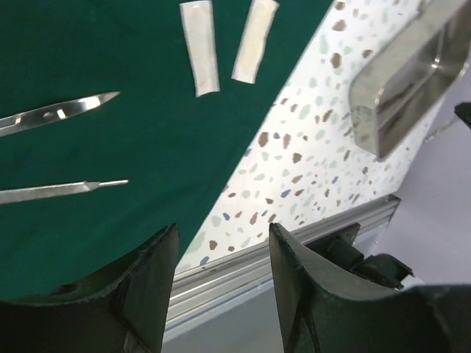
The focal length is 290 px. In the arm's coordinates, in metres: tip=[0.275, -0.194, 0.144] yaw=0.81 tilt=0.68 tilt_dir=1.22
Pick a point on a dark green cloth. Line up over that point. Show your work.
Dark green cloth: at (175, 143)
Going straight down, the gripper lands at: (135, 138)
Error right in the picture: about 0.034 m
Error up in the picture: about -0.014 m
Picture right, in the arm's axes = (cos(yaw), sin(yaw)) = (cos(0.81), sin(0.81)) = (0.689, 0.724)
Picture up, in the arm's axes = (-sin(yaw), cos(yaw)) = (-0.724, 0.689)
Move = error right * picture right + error up * picture up = 0.034 * (0.689, 0.724) + (-0.014) * (-0.724, 0.689) = (0.034, 0.015) m
Goal = tip + move = (0.275, -0.194) + (0.034, 0.015) = (0.309, -0.179) m
Distance to move = sqrt(0.034^2 + 0.015^2) = 0.037 m
Already lined up (within 0.02 m)? 0.037 >= 0.02, so no
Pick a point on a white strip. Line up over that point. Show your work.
White strip: at (196, 12)
Going straight down, the gripper lands at: (135, 138)
Error right in the picture: about 0.061 m
Error up in the picture: about 0.088 m
Picture right, in the arm's axes = (cos(yaw), sin(yaw)) = (cos(0.81), sin(0.81)) = (0.689, 0.724)
Picture up, in the arm's axes = (-sin(yaw), cos(yaw)) = (-0.724, 0.689)
Move = error right * picture right + error up * picture up = 0.061 * (0.689, 0.724) + 0.088 * (-0.724, 0.689) = (-0.022, 0.105) m
Goal = tip + move = (0.275, -0.194) + (-0.022, 0.105) = (0.253, -0.089) m
Distance to move = sqrt((-0.022)^2 + 0.105^2) = 0.107 m
Already lined up (within 0.02 m)? 0.107 >= 0.02, so no
